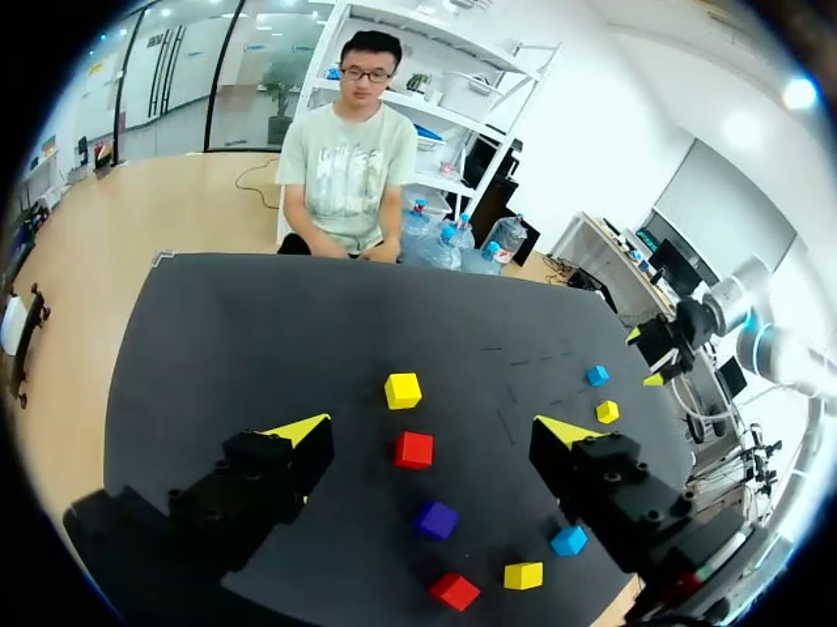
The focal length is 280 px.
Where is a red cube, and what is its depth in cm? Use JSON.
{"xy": [413, 447], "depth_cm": 24.7}
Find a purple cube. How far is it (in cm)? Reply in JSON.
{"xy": [437, 519], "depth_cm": 20.2}
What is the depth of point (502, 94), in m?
1.040
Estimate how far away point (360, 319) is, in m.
0.364
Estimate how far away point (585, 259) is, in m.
3.089
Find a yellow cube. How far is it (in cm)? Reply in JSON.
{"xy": [402, 388], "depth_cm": 28.5}
